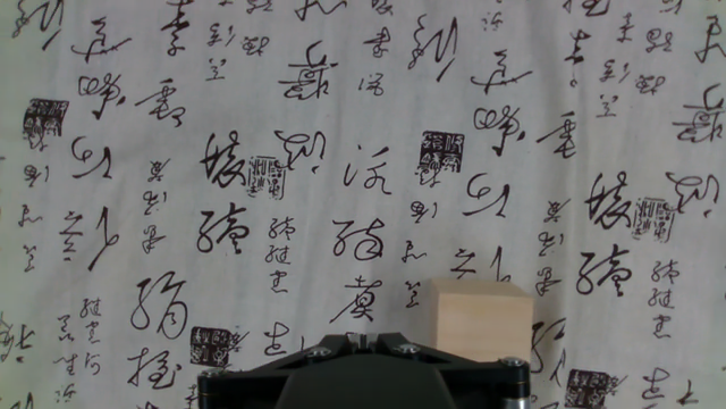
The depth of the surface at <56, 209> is 39.4 cm.
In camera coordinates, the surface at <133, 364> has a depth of 39.6 cm.
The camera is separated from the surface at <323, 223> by 38.7 cm.
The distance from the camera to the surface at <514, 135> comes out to 37.6 cm.
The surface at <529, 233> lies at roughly 38.1 cm from the camera.
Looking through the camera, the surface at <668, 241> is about 37.8 cm away.
